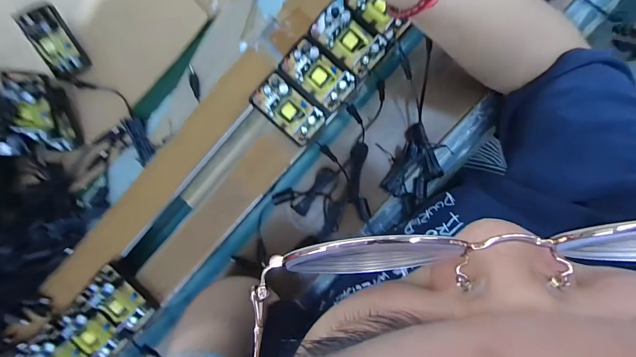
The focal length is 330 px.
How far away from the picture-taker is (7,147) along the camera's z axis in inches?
15.71

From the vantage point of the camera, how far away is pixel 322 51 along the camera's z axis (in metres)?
0.356

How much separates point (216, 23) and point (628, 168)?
437 millimetres

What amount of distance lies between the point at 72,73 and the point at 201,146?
0.200 metres

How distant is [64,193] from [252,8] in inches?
13.71

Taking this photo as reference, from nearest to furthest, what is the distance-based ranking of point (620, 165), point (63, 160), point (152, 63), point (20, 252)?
point (620, 165) → point (20, 252) → point (63, 160) → point (152, 63)

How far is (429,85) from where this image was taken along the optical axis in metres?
0.524

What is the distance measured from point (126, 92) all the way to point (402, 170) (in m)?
0.381

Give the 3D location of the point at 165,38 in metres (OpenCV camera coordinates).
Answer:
(-0.233, -0.214, 0.500)

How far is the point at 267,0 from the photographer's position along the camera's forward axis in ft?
1.361

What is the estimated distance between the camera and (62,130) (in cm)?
41.2

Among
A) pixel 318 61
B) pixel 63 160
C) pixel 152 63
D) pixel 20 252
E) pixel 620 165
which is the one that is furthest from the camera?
pixel 152 63

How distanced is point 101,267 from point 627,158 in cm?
50.0

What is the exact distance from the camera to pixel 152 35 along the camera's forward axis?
1.601ft

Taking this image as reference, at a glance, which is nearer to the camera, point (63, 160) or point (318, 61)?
point (318, 61)

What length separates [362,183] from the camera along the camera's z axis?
0.438m

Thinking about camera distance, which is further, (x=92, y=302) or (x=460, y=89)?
(x=460, y=89)

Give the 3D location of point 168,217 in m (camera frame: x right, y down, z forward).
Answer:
(-0.184, 0.048, 0.405)

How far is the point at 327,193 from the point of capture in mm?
416

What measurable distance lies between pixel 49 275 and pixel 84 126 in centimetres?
19.1

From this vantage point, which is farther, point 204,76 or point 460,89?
point 460,89

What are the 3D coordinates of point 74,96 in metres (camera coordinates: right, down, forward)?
(-0.315, -0.106, 0.423)

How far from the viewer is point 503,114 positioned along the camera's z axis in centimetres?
34.7
